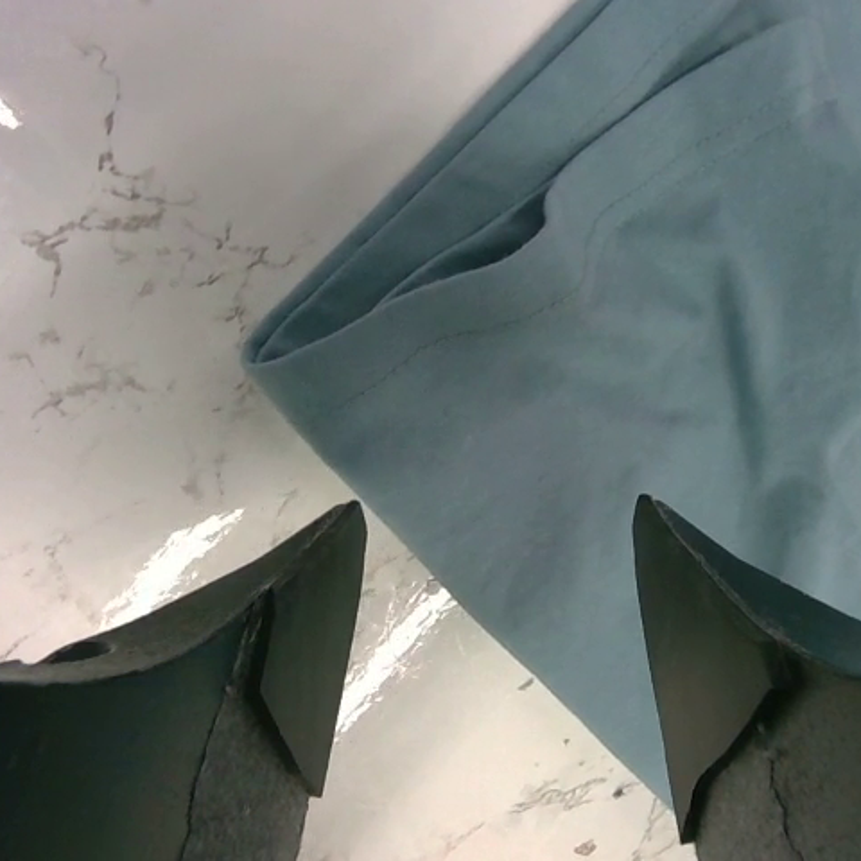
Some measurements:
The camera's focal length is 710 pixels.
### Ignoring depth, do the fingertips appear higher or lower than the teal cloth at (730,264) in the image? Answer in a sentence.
The fingertips are lower in the image.

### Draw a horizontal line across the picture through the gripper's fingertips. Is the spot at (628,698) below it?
Yes.

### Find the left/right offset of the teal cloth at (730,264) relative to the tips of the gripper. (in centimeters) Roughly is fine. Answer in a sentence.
The side offset from the fingertips to the teal cloth at (730,264) works out to 7 cm to the right.

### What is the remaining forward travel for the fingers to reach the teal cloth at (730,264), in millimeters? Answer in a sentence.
Measured along the approach axis, the fingertips are short of the teal cloth at (730,264) by 91 mm.

